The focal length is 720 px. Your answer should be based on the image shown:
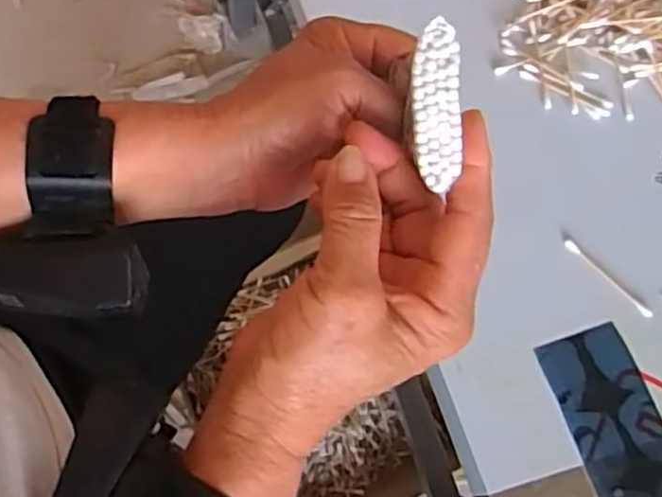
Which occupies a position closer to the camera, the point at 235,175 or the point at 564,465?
the point at 235,175

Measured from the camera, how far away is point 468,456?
0.470 meters

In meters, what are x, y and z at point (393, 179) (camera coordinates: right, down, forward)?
(0.025, -0.029, 0.300)

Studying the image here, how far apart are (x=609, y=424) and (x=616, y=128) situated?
214 mm

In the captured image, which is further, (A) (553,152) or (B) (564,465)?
(A) (553,152)

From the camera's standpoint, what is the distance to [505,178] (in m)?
0.528

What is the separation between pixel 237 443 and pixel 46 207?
0.130 m

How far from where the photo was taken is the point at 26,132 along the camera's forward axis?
288 mm

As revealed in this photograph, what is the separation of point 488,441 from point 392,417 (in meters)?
0.430

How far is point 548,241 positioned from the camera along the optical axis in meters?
0.517

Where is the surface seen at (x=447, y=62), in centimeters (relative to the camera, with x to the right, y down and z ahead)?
(4.2, -6.8, 26.2)

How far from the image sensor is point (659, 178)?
1.780 feet

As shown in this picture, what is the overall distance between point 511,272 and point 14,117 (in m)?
0.342

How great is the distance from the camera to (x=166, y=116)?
30.1cm

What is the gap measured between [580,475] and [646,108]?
27.3cm

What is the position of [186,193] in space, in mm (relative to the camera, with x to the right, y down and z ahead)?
(-64, -25, 314)

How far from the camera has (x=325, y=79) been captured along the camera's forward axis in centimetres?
29.7

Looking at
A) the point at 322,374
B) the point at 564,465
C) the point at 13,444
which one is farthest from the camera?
the point at 564,465

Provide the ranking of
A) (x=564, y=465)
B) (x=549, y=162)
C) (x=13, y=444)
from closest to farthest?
1. (x=13, y=444)
2. (x=564, y=465)
3. (x=549, y=162)

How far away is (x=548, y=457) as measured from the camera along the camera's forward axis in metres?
0.467

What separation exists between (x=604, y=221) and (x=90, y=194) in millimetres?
373

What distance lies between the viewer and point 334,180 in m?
0.266

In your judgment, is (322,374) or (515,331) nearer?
(322,374)
